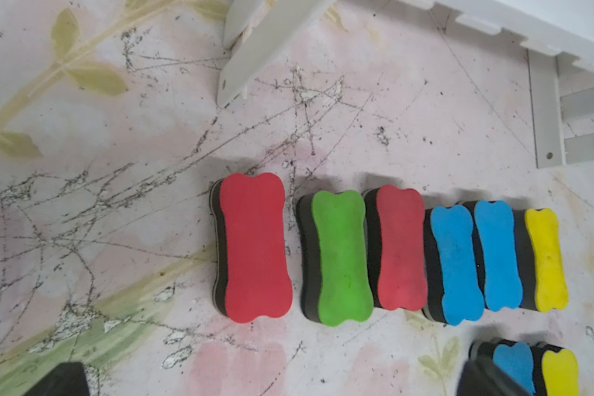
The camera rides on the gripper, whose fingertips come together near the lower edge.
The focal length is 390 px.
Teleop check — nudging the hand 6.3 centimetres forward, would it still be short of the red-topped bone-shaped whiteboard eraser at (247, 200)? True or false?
True
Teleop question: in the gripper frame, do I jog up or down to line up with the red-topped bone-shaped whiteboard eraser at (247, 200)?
Down
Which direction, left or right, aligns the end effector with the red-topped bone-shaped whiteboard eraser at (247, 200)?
Left
